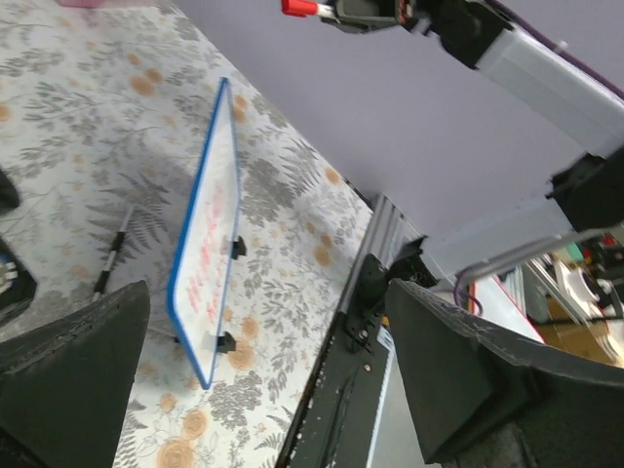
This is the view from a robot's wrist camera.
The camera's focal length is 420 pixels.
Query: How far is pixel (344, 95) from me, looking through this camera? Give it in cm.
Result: 88.6
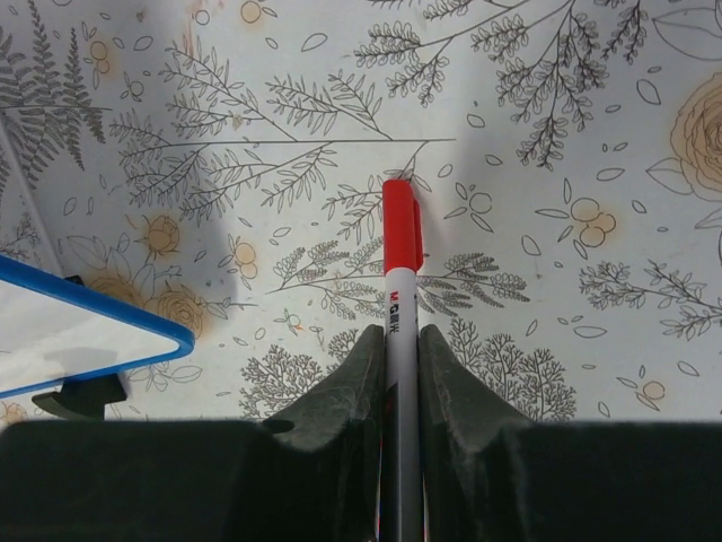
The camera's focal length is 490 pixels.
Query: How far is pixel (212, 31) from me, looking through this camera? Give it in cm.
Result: 20.2
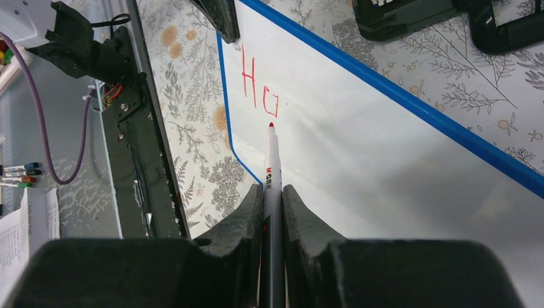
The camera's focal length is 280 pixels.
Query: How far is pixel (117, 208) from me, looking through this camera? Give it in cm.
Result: 48.0
